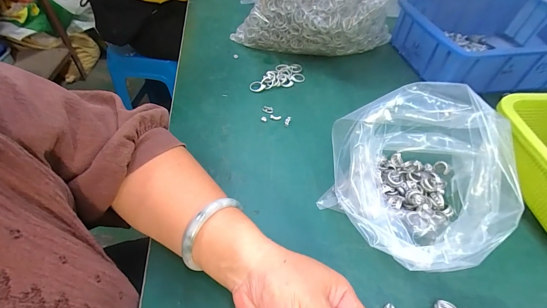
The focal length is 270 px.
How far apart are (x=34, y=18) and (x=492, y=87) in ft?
5.801

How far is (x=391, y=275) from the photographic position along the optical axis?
0.894 ft

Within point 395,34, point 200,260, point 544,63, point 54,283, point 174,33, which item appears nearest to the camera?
point 54,283

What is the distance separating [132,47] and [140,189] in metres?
0.833

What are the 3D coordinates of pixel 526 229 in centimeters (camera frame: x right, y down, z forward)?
(27.3, 8.2, 30.8)

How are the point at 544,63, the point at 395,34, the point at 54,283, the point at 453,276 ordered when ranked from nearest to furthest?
the point at 54,283, the point at 453,276, the point at 544,63, the point at 395,34

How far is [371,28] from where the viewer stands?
448mm

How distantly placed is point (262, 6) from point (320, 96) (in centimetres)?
19.6

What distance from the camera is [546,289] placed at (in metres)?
0.275

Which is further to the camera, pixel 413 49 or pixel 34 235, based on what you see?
pixel 413 49

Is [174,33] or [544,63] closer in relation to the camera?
[544,63]

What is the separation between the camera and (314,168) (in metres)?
0.350

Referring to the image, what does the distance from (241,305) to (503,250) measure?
27.7 cm

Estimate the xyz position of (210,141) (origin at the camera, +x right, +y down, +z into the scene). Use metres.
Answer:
(-0.086, -0.017, 0.366)

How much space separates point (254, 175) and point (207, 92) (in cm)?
17.9

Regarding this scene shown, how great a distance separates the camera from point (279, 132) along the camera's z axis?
0.390 metres

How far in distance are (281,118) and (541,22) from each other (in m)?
0.562

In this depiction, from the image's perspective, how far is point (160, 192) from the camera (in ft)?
0.782

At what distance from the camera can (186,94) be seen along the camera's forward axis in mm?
426

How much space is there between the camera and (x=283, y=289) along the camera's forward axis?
7.28 inches

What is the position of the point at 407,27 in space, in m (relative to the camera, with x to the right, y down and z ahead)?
(0.247, -0.234, 0.509)

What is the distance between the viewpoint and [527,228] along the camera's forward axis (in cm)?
31.0

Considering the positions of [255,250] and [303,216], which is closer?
[255,250]
